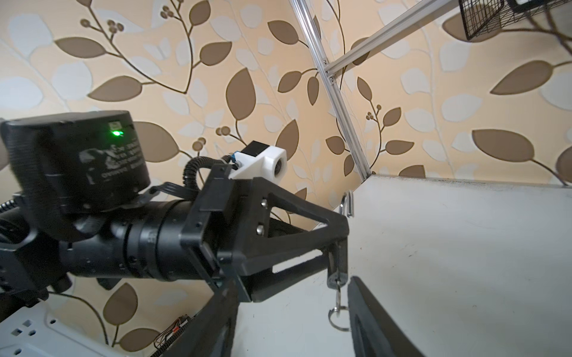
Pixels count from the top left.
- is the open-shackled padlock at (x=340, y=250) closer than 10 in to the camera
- yes
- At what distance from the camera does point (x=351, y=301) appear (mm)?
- approx. 75 mm
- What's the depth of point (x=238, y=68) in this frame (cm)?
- approx. 63.1 cm
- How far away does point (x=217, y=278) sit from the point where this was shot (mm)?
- approx. 127 mm
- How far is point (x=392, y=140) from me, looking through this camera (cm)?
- approx. 69.4 cm
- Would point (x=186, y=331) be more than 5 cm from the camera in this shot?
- yes
